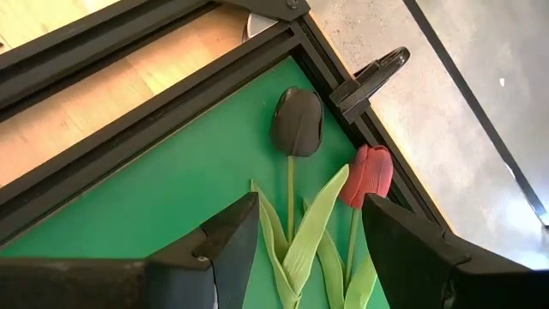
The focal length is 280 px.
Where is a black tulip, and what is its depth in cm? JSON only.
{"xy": [297, 122], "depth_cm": 18.0}
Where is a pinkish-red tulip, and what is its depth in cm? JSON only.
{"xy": [369, 172], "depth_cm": 18.8}
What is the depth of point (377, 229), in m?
0.080
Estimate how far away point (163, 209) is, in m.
0.173
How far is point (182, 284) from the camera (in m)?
0.043
